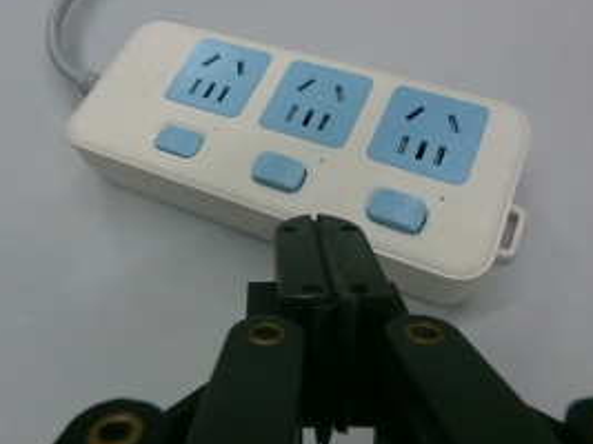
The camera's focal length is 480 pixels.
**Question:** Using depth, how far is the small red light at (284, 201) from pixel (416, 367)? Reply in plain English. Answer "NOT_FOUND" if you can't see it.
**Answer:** NOT_FOUND

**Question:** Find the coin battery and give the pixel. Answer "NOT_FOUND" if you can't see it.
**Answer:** NOT_FOUND

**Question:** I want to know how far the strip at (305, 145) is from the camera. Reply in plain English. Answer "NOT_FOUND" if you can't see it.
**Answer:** I'd estimate 172 millimeters.

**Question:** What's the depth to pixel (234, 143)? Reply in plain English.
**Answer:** 176 millimeters, roughly.

